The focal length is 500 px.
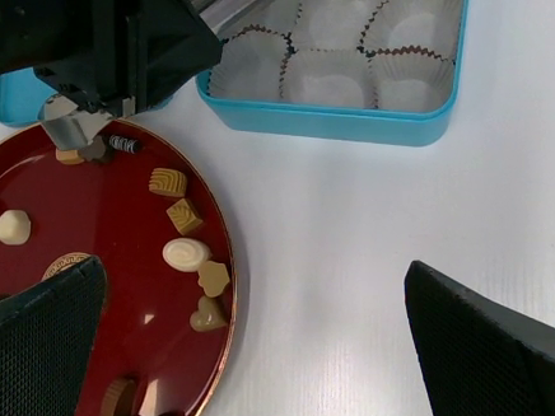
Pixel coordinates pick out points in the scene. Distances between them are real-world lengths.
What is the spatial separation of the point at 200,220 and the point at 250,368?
12.0 cm

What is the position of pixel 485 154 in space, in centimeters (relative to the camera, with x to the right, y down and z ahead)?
(15.1, -3.9, 36.7)

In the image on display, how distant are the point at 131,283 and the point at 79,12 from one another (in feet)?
0.838

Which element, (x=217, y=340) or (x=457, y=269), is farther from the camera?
(x=217, y=340)

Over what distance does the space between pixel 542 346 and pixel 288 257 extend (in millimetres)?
302

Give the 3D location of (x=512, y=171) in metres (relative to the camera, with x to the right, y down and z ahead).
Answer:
(0.168, -0.026, 0.361)

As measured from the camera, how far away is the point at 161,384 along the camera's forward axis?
0.383 meters

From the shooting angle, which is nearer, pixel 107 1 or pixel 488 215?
pixel 107 1

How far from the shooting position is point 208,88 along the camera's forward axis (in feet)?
1.286

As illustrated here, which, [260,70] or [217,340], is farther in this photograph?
[260,70]

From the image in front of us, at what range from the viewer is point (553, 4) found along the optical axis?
1.237ft

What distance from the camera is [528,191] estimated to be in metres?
0.356

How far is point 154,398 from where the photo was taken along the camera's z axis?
38.2 cm

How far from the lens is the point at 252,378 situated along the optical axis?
14.69 inches

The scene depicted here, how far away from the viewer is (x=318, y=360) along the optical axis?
0.365 meters

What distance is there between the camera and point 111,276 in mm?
411

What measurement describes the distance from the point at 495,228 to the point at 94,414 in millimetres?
337
